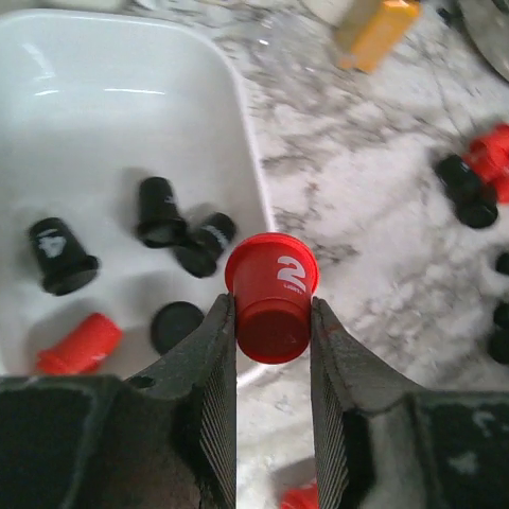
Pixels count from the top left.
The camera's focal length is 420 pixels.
Q: If you flipped this picture across its horizontal axis, on which side of the red coffee capsule at x=273, y=269 would the black coffee capsule at x=67, y=267 be: left or right?
A: left
Q: Would the red coffee capsule at x=273, y=269 need a longer hook than the black coffee capsule at x=67, y=267 to pull it in to the camera?
A: no
Q: Lowering the maximum range of a depth filter until one of the black coffee capsule at x=67, y=267 or the red coffee capsule at x=273, y=269 is dropped, which goes first?
A: the black coffee capsule
Q: Should someone behind the camera, looking the same way, grab the black coffee capsule at x=67, y=267 with their right or left hand if they want to reach across their body?
A: right
